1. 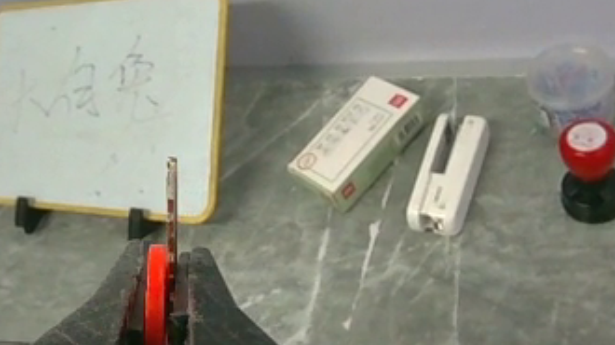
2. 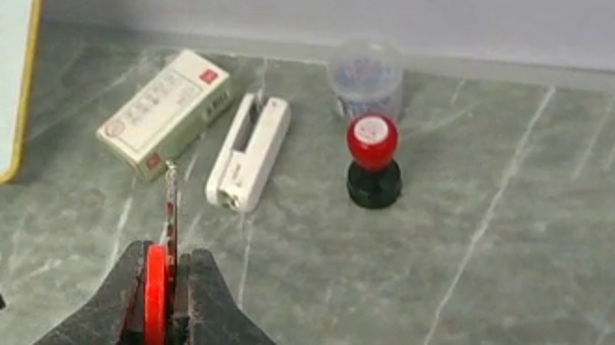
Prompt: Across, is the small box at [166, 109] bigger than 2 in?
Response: Yes.

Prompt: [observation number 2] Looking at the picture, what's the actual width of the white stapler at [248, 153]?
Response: 1.7 in.

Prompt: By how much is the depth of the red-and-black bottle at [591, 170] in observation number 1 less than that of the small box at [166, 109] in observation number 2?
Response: 5.3 in.

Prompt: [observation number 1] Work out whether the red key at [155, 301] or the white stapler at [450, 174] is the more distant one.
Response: The white stapler.

